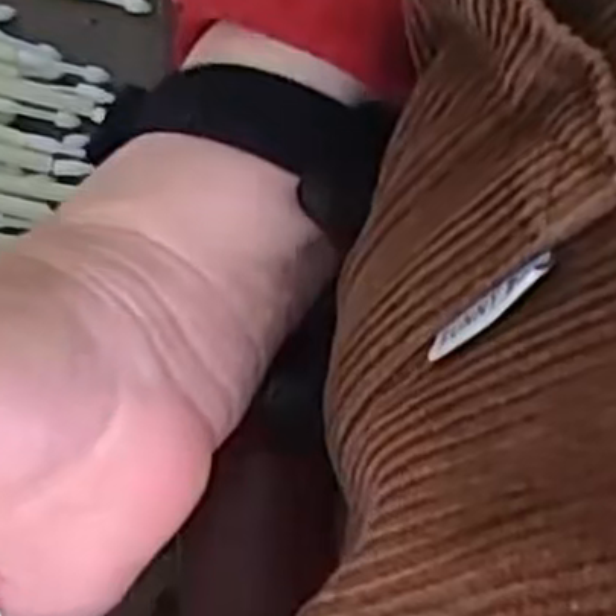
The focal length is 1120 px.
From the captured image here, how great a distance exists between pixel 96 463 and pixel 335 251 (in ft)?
0.24

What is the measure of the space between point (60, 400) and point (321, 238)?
0.07 meters

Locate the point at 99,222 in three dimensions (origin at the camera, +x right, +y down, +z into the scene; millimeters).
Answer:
(-42, -17, 221)

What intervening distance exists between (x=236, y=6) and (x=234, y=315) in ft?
0.22

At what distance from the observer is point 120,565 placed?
0.22 m

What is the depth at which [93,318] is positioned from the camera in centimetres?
20.6

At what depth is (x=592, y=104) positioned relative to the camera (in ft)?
0.54

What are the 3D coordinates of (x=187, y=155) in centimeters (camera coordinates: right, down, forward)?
(-2.5, -3.2, 23.1)

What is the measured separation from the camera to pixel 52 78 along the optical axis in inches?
13.91

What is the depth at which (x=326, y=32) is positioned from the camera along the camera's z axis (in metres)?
0.23

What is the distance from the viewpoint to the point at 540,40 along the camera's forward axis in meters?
0.17

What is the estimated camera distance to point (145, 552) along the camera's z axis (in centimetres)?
22.4

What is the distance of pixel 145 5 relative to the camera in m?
0.37

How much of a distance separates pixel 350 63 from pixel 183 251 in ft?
0.18

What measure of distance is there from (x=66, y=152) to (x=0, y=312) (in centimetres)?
15.8

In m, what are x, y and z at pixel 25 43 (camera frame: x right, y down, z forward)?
(-0.092, -0.086, 0.352)

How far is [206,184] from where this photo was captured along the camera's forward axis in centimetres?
22.6
